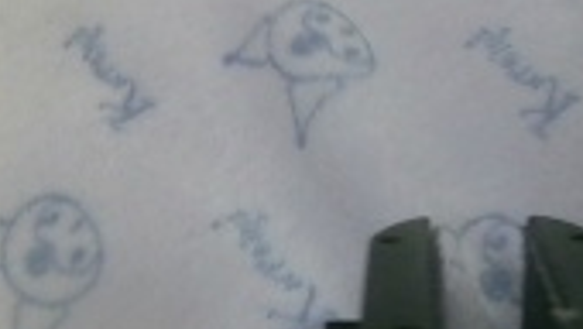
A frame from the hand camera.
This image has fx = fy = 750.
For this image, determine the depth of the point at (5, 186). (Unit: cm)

Estimated at 15.5 centimetres.

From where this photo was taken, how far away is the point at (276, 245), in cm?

Close to 13.0 centimetres.

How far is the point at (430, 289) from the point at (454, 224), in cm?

3.8 centimetres

